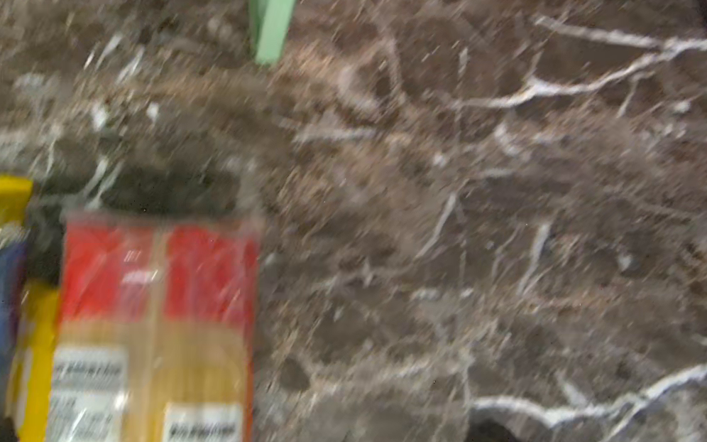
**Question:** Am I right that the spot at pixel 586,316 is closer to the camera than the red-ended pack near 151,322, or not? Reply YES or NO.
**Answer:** NO.

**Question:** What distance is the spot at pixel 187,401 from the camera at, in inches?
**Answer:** About 7.0 in.

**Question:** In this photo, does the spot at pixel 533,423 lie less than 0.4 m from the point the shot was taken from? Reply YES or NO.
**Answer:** YES.

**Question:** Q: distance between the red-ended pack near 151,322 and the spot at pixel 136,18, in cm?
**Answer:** About 18.0 cm.

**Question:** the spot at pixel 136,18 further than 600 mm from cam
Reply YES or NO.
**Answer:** NO.

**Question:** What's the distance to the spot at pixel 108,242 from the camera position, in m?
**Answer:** About 0.185 m.

